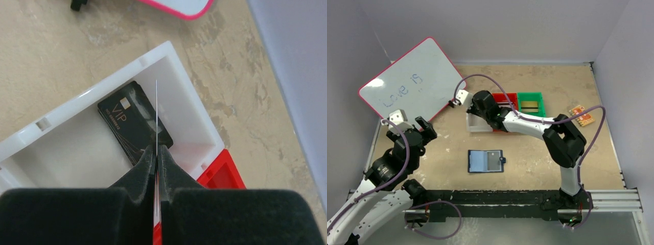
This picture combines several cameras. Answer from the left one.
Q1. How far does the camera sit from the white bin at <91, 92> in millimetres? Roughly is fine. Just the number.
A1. 156

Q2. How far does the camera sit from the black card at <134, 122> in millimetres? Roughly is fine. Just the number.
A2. 247

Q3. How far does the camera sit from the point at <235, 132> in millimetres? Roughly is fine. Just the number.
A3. 357

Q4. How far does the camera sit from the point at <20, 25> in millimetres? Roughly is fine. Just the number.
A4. 200

